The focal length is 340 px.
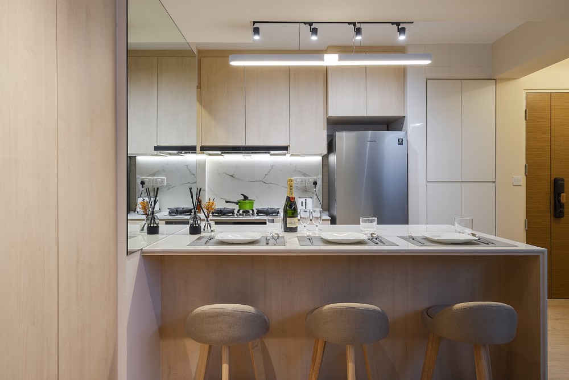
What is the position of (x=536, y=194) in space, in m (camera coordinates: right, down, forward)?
(2.75, 0.05, 3.69)

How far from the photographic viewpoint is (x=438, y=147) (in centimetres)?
362

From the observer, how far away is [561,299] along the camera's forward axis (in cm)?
367

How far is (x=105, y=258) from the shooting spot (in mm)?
1352

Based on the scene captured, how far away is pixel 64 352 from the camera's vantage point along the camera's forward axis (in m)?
1.07

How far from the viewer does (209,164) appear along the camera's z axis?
419 cm

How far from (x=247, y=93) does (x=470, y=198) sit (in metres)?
2.67

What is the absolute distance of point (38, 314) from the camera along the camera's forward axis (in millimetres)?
942

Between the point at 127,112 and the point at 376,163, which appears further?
the point at 376,163

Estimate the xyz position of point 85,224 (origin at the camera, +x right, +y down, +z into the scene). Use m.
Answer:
(-0.71, 0.12, 1.20)

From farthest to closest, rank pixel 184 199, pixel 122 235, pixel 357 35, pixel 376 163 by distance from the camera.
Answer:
pixel 376 163 > pixel 357 35 > pixel 184 199 > pixel 122 235

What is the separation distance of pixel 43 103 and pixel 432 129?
3514 mm

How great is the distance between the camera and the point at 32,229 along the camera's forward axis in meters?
0.92

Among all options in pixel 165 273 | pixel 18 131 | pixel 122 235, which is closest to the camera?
pixel 18 131

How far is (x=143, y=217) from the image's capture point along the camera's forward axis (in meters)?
1.76

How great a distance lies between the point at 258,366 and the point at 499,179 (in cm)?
322

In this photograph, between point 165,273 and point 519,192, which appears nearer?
point 165,273

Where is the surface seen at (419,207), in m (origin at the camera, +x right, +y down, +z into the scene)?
(1.44, 0.19, 3.62)

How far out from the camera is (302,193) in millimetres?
4164

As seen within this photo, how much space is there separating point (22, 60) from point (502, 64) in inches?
157

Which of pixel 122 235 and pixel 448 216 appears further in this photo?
pixel 448 216

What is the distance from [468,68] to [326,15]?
2.15m

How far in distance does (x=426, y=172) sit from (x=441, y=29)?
4.63ft
